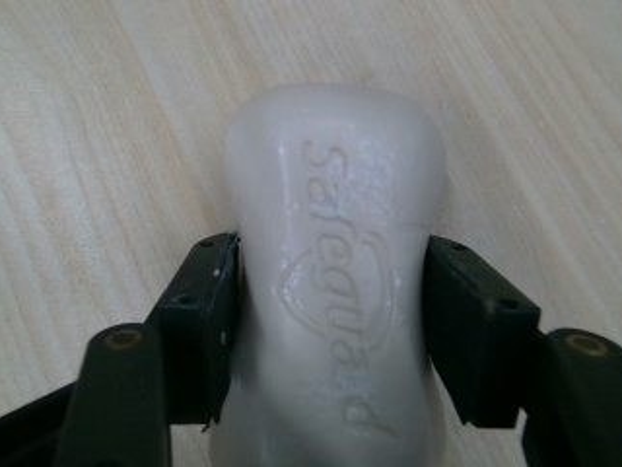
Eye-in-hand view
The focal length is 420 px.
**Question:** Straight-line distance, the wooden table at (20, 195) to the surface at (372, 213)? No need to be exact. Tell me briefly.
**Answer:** Approximately 4 inches.

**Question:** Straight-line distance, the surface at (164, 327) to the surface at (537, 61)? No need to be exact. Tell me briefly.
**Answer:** Approximately 5 inches.

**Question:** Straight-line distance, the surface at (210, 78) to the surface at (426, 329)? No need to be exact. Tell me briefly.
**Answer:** Approximately 3 inches.

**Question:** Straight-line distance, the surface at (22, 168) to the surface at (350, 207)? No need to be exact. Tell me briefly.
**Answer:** Approximately 3 inches.

